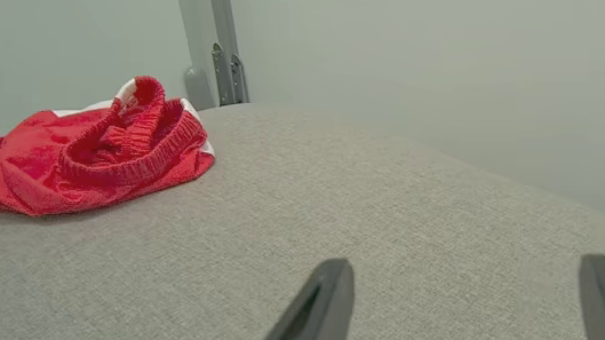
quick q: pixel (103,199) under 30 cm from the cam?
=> No.
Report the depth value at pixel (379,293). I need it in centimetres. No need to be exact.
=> That's 32 cm.
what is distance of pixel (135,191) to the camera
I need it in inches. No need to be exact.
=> 18 in.
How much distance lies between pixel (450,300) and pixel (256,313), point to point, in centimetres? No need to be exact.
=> About 11 cm apart.
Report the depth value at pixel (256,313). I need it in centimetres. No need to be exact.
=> Around 32 cm.
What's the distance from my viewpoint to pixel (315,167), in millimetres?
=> I'd say 473 mm.
